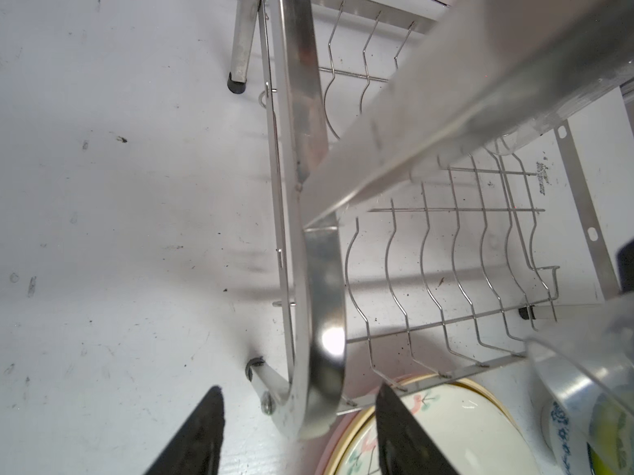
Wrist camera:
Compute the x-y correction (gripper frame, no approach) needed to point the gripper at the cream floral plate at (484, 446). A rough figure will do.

Right 15cm, down 15cm

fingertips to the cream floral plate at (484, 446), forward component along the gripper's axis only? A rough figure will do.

~6cm

